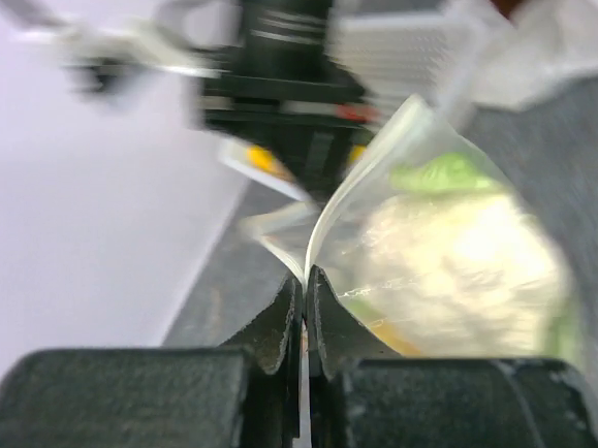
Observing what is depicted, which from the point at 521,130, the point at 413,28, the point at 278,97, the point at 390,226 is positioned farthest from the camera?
the point at 413,28

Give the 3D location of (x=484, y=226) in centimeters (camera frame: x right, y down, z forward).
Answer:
(7.8, 0.1, 16.7)

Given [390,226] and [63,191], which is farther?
[63,191]

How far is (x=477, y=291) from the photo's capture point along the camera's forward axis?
0.166m

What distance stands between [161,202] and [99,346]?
0.253 meters

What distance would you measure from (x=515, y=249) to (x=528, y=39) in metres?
0.414

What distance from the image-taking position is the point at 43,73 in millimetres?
531

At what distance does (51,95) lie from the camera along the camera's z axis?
1.776 feet

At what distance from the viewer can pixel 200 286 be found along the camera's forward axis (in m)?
0.706

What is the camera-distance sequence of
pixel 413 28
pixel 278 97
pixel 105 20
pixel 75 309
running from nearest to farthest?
pixel 278 97 < pixel 413 28 < pixel 105 20 < pixel 75 309

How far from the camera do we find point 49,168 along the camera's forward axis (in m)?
0.559

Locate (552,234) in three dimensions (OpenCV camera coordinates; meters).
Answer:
(0.243, 0.010, 0.379)

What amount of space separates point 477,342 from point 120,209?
0.586 m

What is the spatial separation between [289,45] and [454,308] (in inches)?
5.98

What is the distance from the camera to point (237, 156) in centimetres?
63.8

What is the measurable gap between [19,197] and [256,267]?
0.336 m

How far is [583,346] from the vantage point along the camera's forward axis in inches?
12.85

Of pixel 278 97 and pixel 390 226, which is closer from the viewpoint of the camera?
pixel 390 226

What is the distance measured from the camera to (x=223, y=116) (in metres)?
0.220

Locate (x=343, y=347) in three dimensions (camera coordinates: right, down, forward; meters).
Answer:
(0.009, 0.025, 0.080)

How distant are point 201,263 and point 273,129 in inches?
21.07

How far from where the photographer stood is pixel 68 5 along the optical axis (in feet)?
1.743

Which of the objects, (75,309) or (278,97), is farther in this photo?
(75,309)
